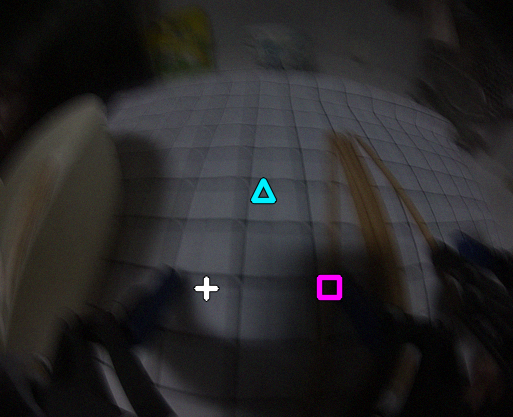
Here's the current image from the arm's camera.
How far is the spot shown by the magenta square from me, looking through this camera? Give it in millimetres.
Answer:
Around 110 millimeters.
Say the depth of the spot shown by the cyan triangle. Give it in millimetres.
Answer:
Around 152 millimeters.
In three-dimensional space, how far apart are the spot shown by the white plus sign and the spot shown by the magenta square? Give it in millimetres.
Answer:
Around 76 millimeters.
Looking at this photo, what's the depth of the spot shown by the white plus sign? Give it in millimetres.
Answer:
Around 112 millimeters.
